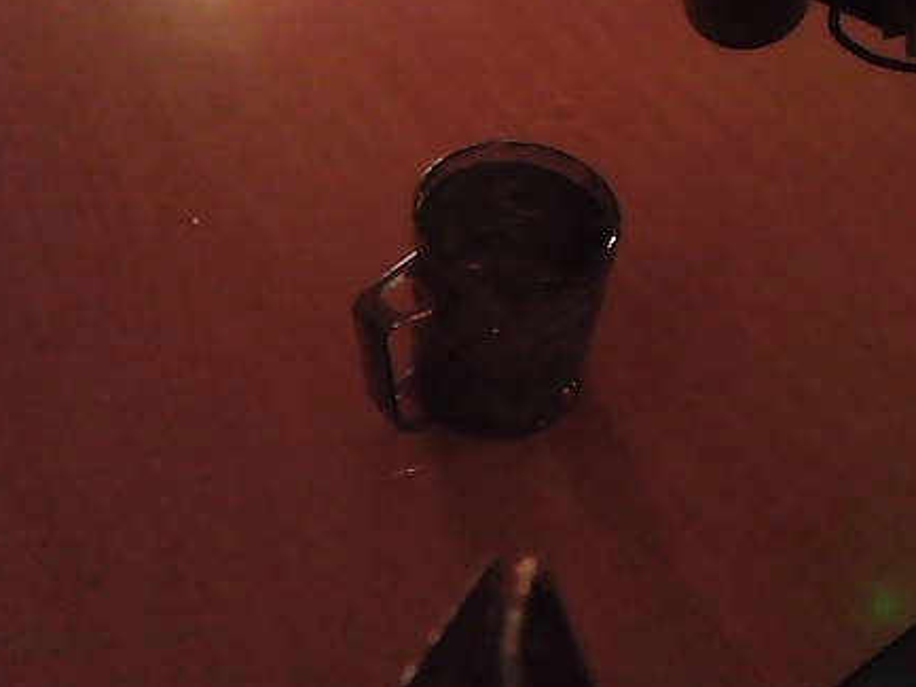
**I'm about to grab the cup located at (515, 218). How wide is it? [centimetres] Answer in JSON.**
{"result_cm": 7.8}

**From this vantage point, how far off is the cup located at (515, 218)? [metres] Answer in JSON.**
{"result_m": 0.386}

